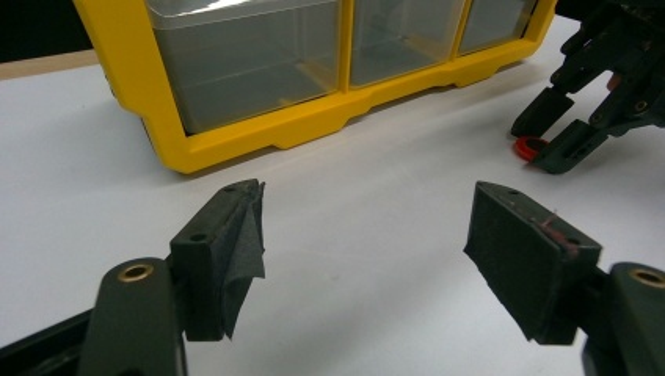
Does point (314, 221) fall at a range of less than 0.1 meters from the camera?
no
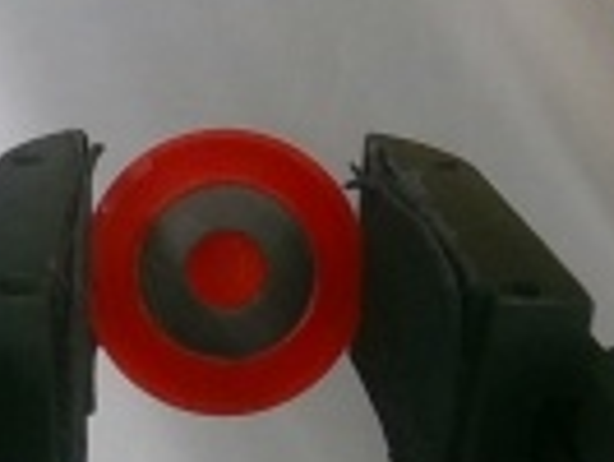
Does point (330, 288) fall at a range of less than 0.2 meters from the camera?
yes
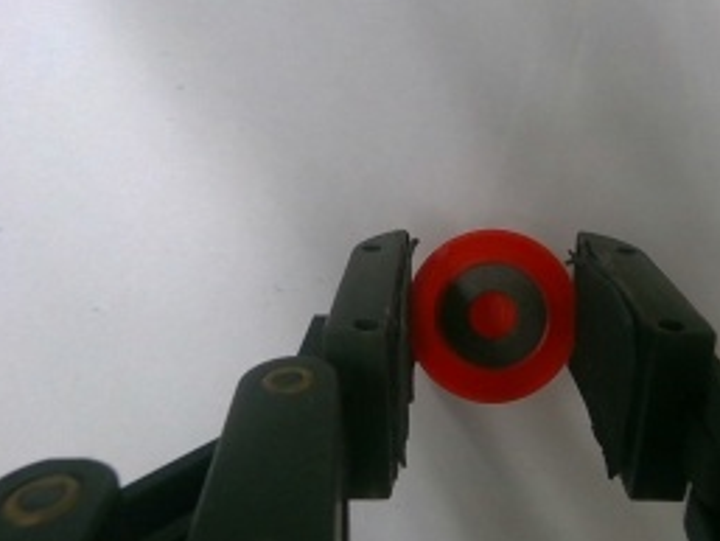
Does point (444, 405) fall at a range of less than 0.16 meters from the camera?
yes
